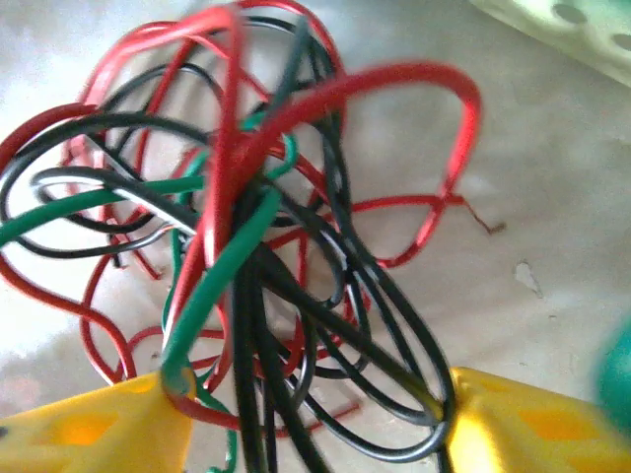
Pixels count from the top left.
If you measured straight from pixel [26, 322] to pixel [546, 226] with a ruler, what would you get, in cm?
approx 22.0 cm

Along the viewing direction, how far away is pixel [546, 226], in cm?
Close to 11.5 cm.

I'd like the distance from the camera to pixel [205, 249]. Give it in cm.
Its depth is about 7.0 cm.

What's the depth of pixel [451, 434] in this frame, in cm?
I'd estimate 8.3 cm.

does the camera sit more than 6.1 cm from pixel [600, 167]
Yes

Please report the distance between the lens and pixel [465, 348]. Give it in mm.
It's 124 mm away.

